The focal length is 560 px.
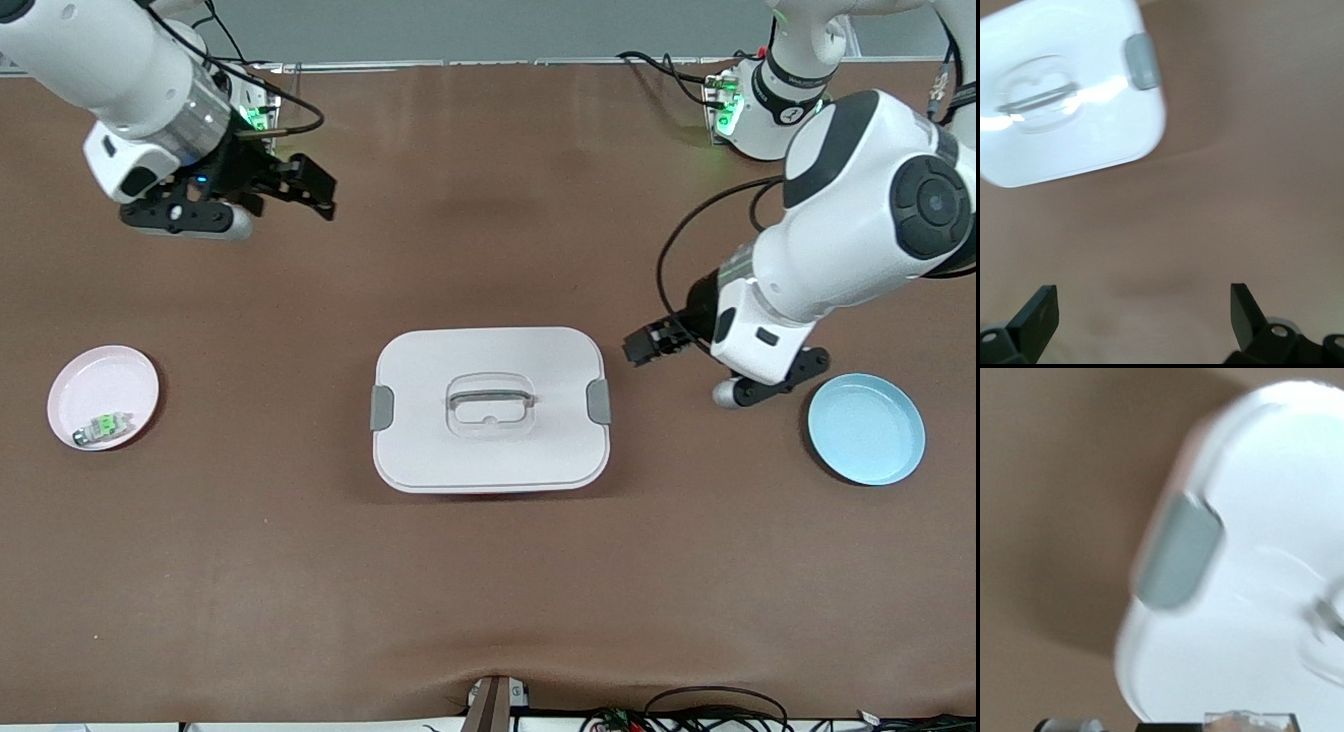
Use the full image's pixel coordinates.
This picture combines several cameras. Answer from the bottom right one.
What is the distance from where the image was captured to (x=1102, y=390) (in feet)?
1.423

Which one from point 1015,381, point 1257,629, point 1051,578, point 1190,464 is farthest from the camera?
point 1051,578

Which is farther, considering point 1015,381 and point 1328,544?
point 1015,381

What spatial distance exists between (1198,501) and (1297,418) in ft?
0.230

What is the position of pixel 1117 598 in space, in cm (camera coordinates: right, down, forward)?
(-3.8, 4.2, 48.8)

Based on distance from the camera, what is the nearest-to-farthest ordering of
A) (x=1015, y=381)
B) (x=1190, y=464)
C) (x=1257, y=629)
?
(x=1190, y=464)
(x=1257, y=629)
(x=1015, y=381)

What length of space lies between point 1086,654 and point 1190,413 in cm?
22.5

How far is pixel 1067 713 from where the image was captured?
516mm

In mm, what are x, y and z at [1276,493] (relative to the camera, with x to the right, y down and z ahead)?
(65, -32, 315)

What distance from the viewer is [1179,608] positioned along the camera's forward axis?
32.7cm

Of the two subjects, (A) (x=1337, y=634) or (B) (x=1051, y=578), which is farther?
(B) (x=1051, y=578)

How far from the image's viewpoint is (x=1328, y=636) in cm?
35.3

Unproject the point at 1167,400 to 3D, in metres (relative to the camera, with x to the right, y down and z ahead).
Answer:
(0.005, -0.115, 0.444)

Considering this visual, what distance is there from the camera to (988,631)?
1.568 ft

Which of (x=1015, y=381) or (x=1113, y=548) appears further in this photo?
(x=1113, y=548)

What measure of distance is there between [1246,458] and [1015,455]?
0.205m

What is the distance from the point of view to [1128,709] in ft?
1.725

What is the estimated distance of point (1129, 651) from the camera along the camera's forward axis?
0.339 m

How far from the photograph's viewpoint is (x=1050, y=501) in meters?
0.453

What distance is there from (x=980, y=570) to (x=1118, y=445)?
5.84 inches

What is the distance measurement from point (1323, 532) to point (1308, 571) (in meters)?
0.026

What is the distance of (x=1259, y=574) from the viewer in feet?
1.084

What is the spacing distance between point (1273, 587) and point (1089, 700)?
253mm
